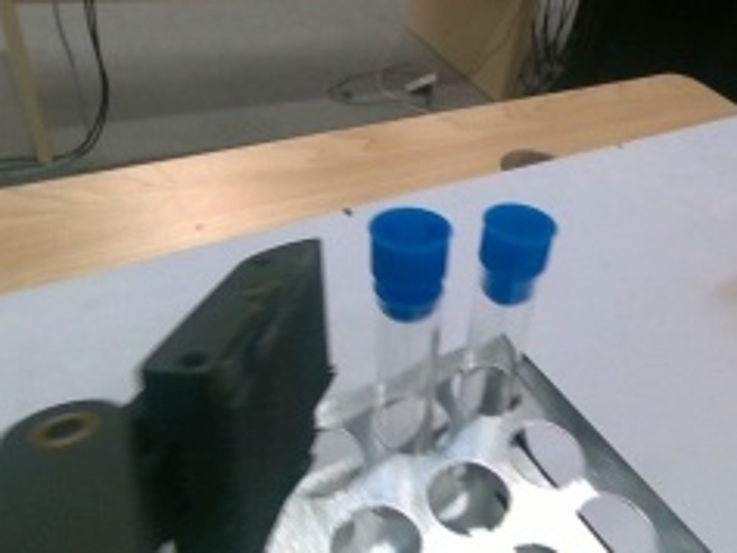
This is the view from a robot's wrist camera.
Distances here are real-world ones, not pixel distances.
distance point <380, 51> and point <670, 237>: 189.6 cm or so.
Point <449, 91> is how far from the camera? 193.0 cm.
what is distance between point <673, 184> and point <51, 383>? Best guess: 34.2 cm.
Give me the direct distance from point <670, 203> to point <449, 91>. Roughly 162.6 cm.
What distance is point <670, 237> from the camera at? Close to 35.5 cm.
